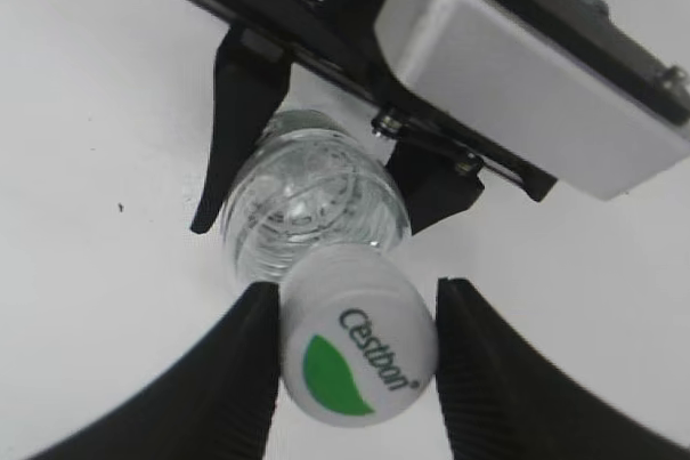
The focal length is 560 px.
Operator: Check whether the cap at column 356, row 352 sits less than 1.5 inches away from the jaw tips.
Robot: Yes.
